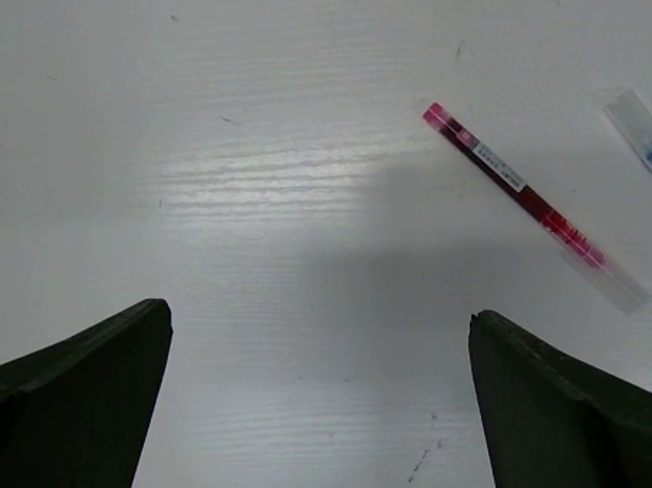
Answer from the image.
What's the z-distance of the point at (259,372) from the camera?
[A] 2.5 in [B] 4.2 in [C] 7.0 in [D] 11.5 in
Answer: D
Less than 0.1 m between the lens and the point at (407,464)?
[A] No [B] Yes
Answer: A
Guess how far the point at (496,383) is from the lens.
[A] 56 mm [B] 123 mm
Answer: B
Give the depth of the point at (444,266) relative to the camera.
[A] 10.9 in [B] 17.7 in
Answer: A
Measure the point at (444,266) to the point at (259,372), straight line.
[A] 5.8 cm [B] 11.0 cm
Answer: B
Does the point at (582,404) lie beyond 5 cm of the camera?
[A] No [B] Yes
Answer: B
